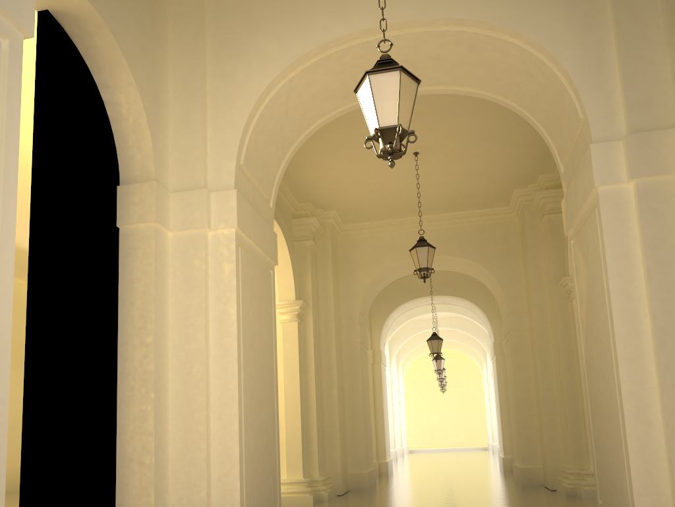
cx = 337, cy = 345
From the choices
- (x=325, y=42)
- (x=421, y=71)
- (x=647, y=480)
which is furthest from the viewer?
(x=421, y=71)

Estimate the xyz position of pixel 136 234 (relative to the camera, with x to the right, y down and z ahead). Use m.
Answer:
(-2.04, -1.12, 5.85)

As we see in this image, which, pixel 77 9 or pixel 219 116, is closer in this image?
pixel 77 9

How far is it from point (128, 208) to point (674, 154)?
5217mm

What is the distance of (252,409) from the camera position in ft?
20.4

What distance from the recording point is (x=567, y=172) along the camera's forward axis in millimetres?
6557

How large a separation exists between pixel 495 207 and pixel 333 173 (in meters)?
4.48

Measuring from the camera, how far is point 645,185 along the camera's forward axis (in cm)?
526

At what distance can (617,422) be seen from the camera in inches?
210

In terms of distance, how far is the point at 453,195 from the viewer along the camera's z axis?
43.0 feet

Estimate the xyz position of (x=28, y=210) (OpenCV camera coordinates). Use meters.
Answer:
(-7.06, -3.07, 13.17)

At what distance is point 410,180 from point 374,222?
2.40 metres

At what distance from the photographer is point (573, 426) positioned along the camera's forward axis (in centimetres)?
1148

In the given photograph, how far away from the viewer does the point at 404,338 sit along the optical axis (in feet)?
91.3

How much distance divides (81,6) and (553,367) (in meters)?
10.7

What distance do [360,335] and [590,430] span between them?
332 inches

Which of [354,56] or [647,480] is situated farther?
[354,56]

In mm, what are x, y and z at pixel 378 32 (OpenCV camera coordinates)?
(436, -3358, 6202)

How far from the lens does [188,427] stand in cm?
578

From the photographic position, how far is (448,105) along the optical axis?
371 inches

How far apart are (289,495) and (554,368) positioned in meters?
6.23

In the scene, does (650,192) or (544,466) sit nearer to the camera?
(650,192)

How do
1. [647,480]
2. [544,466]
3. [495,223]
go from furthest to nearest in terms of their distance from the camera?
1. [495,223]
2. [544,466]
3. [647,480]
